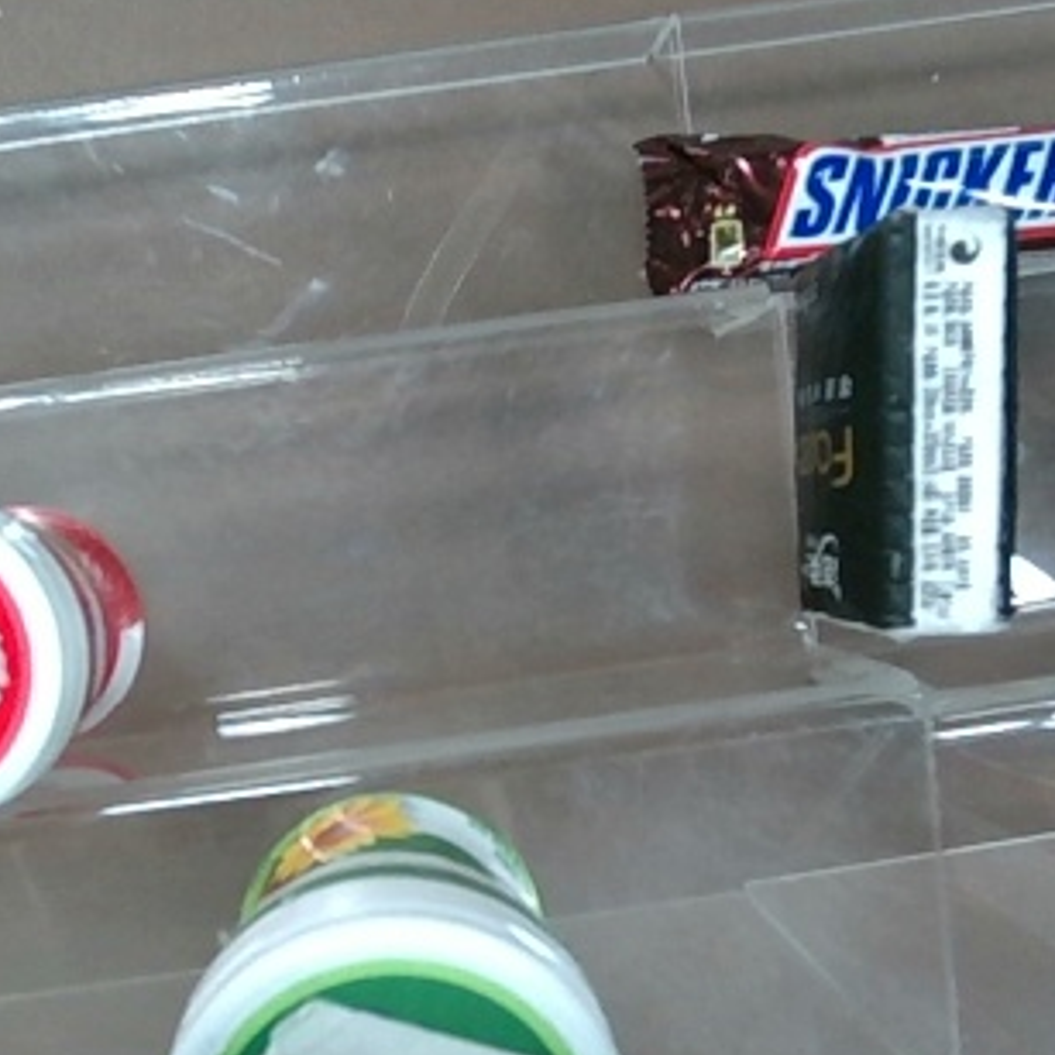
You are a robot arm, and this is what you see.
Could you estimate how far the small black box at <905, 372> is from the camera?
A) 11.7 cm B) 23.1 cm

B

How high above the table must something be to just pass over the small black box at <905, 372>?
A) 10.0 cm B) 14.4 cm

B

